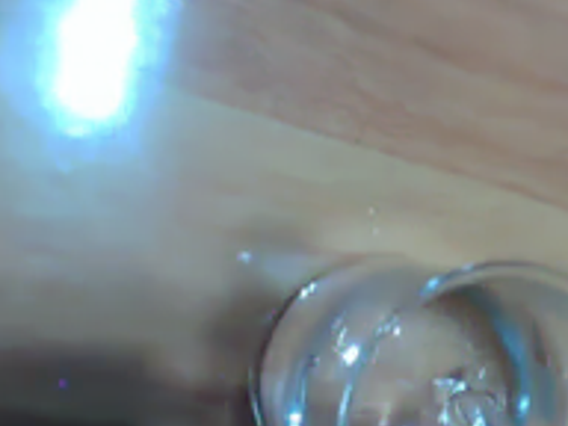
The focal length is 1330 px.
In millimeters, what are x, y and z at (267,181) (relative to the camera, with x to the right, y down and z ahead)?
(-5, -9, 385)

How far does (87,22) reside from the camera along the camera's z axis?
0.371m

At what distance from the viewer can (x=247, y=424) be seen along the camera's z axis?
0.385 m

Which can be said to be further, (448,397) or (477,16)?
(477,16)

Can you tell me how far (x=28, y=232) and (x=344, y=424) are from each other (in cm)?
10.1

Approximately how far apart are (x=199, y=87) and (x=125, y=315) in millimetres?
67

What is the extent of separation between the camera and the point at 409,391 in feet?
1.246

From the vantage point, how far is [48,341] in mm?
369

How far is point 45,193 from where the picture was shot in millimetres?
369

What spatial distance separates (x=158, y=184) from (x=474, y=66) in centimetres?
10.2

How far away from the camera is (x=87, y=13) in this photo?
0.371 m

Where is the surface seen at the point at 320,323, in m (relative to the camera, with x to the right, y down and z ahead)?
(0.011, 0.032, 0.384)

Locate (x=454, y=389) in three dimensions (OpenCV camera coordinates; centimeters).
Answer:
(4.8, 5.0, 37.5)

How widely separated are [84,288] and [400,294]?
0.090 m

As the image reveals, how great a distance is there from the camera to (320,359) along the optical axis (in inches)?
14.87

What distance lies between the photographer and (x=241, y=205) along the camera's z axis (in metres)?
0.383

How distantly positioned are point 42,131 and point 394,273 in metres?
0.109

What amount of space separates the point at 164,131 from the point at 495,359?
113mm

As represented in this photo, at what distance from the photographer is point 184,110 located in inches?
14.91
